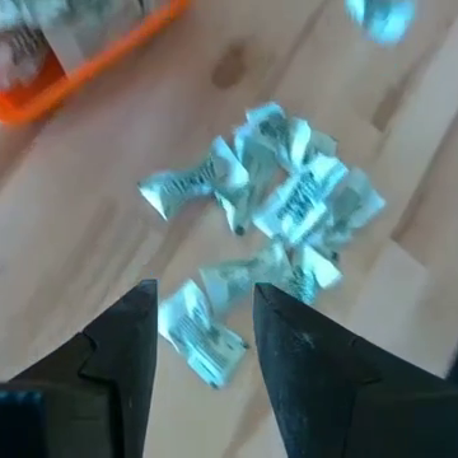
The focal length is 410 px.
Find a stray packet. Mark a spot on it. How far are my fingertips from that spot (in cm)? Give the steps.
Where the fingertips would meet: pixel (211, 305), depth ≈ 11.0 cm
Stray packet: pixel (211, 347), depth ≈ 23.8 cm
Forward = object depth − fingertip depth = 23.8 − 11.0 = 12.8 cm
Right of the fingertips ≈ 1.2 cm
Down from the fingertips ≈ 4.7 cm
Total distance = √(forward² + right² + down²) = √(12.8² + 1.2² + 4.7²) = 13.7 cm
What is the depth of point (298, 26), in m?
0.27
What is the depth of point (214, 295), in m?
0.24
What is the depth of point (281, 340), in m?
0.09
